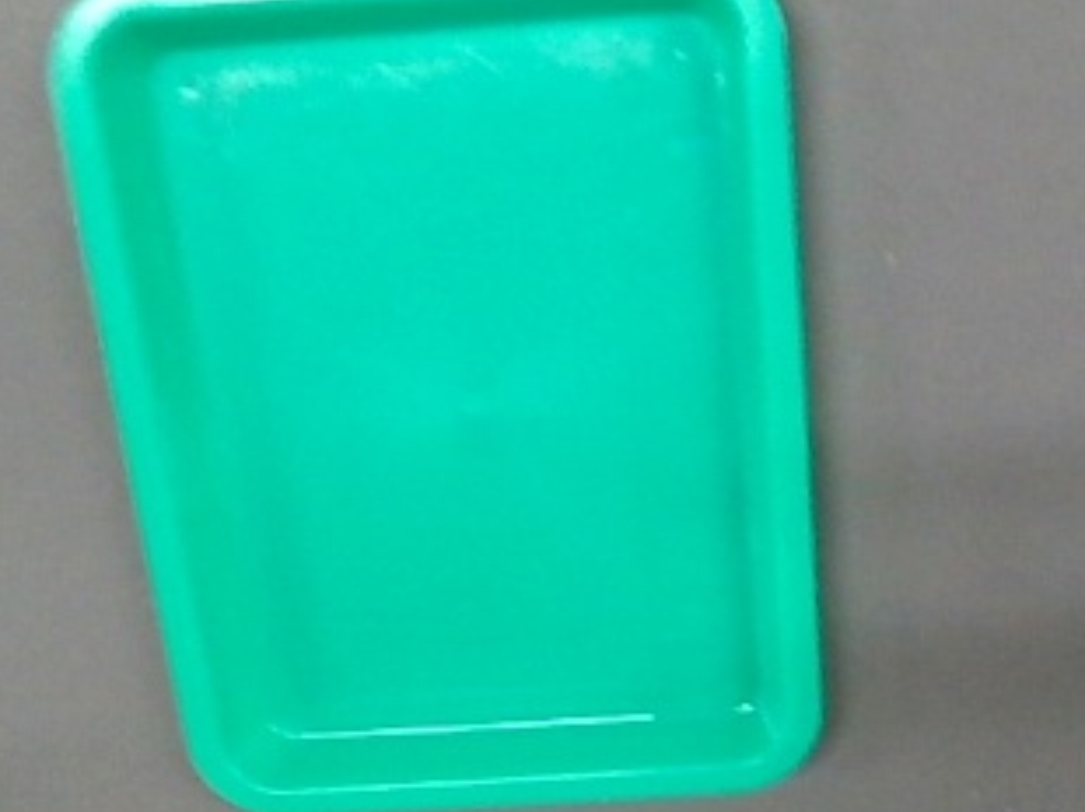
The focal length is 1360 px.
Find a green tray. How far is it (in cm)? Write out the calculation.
Pixel: (446, 372)
Edge pixels: (117, 407), (808, 357)
Size in pixels = √((808 − 117)² + (407 − 357)²) = 693 px
Real size ≈ 26.7 cm
Distance from the camera = focal length × real size / size in pixels = 1360 × 26.7 / 693 = 52.4 cm
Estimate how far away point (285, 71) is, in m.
0.509
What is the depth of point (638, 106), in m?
0.511
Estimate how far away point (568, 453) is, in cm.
55.1
